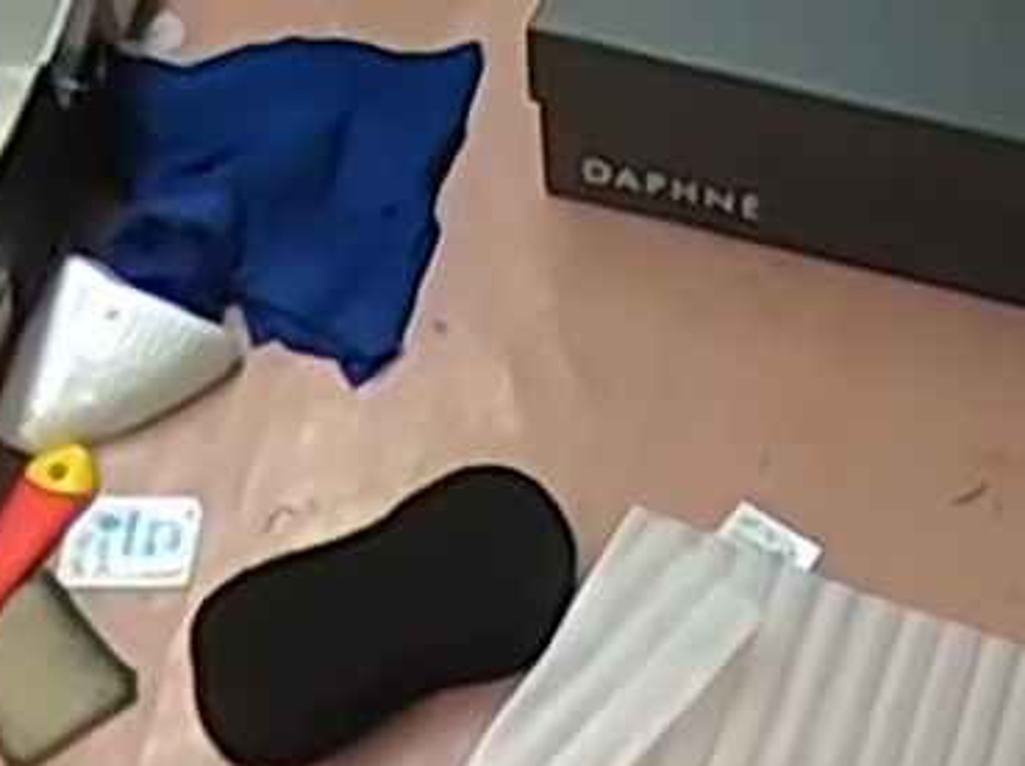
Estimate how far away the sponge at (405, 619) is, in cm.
65.6
